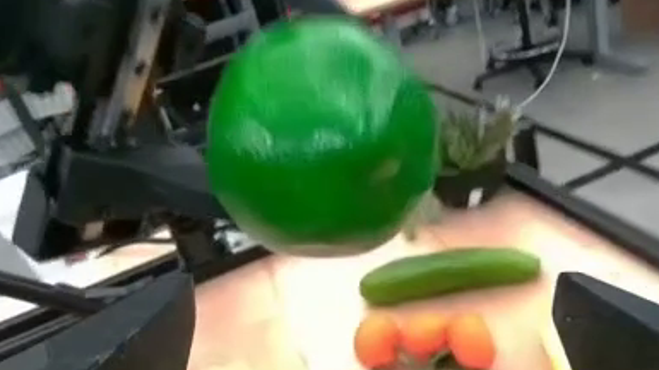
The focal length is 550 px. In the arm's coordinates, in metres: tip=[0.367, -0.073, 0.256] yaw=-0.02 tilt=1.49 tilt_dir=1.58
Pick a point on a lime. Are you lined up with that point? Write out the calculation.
Lime: at (322, 139)
Going straight down, the gripper lands: below the picture
Gap right in the picture ≈ -0.003 m
Gap up in the picture ≈ 0.027 m
Picture right, in the arm's axes = (cos(yaw), sin(yaw)) = (cos(-0.02), sin(-0.02)) = (1.000, -0.020)
Picture up, in the arm's axes = (-sin(yaw), cos(yaw)) = (0.020, 1.000)
Move = gap right × picture right + gap up × picture up = -0.003 × (1.000, -0.020) + 0.027 × (0.020, 1.000) = (-0.002, 0.027) m
New position = tip + move = (0.367, -0.073) + (-0.002, 0.027) = (0.365, -0.046) m
Length of the move = √((-0.002)² + 0.027²) = 0.027 m
Lined up (within 0.02 m)? 0.027 ≥ 0.02, so no
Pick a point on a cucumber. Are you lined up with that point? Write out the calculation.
Cucumber: at (451, 274)
Going straight down, the gripper lands: below the picture
Gap right in the picture ≈ 0.038 m
Gap up in the picture ≈ 0.331 m
Picture right, in the arm's axes = (cos(yaw), sin(yaw)) = (cos(-0.02), sin(-0.02)) = (1.000, -0.020)
Picture up, in the arm's axes = (-sin(yaw), cos(yaw)) = (0.020, 1.000)
Move = gap right × picture right + gap up × picture up = 0.038 × (1.000, -0.020) + 0.331 × (0.020, 1.000) = (0.045, 0.330) m
New position = tip + move = (0.367, -0.073) + (0.045, 0.330) = (0.412, 0.257) m
Length of the move = √(0.045² + 0.330²) = 0.333 m
Lined up (within 0.02 m)? 0.333 ≥ 0.02, so no
